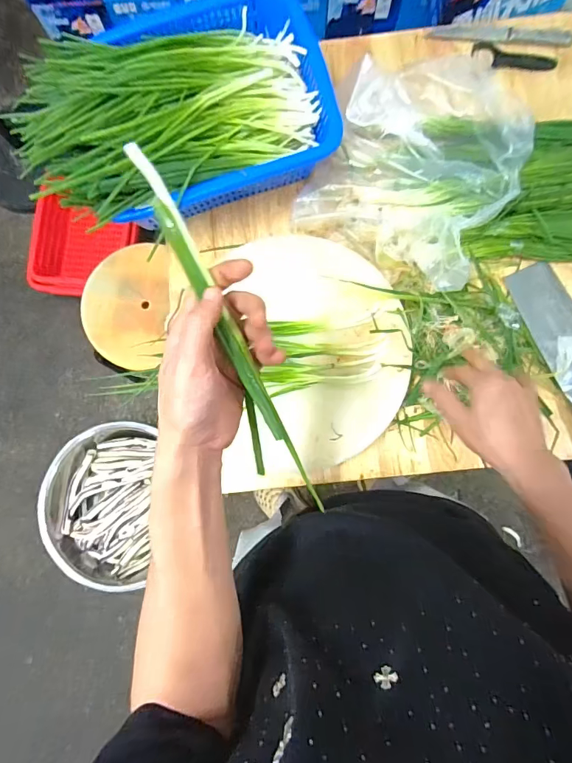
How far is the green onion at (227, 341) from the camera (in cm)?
34.7
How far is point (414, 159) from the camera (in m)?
0.589
